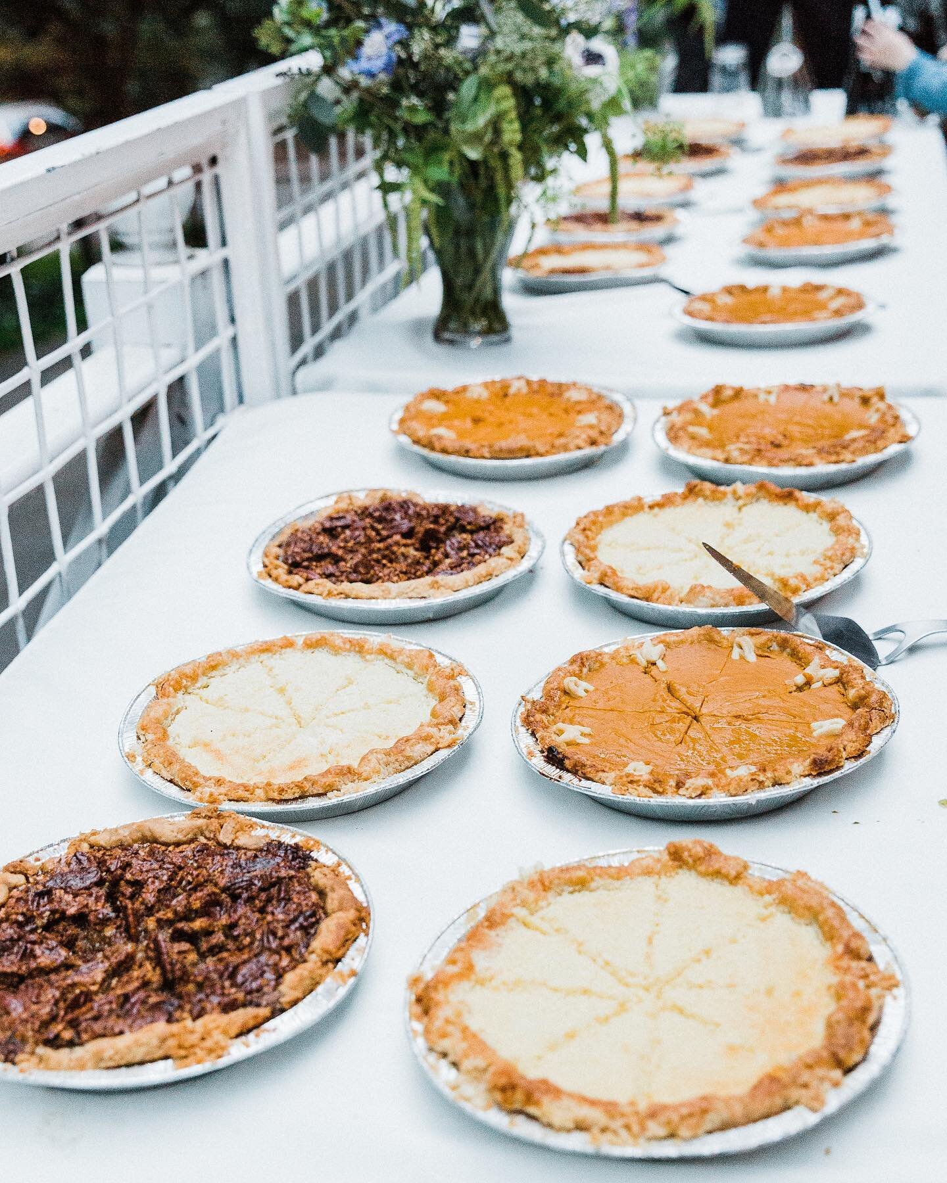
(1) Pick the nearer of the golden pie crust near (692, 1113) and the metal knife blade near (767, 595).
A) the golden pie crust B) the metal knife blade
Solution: A) the golden pie crust
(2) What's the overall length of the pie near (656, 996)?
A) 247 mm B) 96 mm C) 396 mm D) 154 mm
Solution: A) 247 mm
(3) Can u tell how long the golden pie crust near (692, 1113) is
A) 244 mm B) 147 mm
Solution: A) 244 mm
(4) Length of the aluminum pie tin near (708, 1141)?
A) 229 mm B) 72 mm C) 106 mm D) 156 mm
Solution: A) 229 mm
